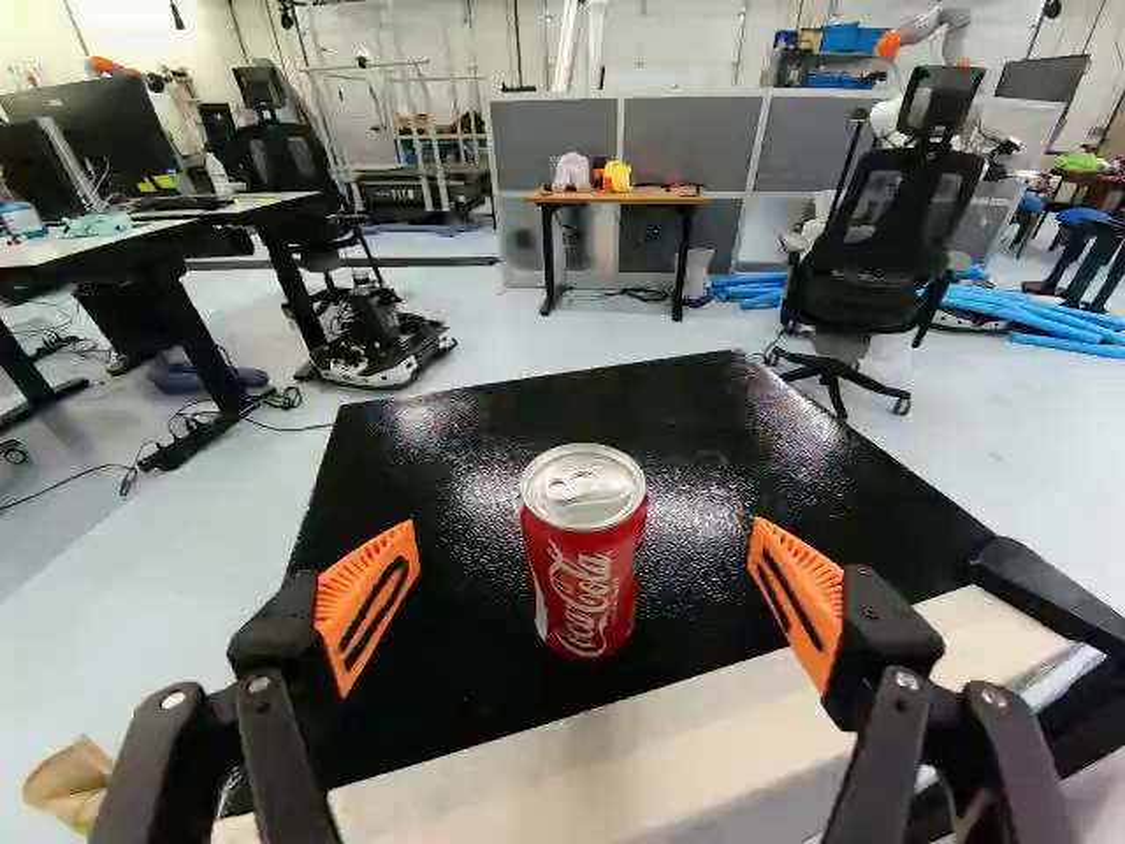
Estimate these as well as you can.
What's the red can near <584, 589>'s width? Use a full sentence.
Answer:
The real-world width of the red can near <584, 589> is close to 0.051 meters.
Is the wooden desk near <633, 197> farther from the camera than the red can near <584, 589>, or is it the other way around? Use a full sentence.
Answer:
Of the wooden desk near <633, 197> and the red can near <584, 589>, the camera is farther from the wooden desk.
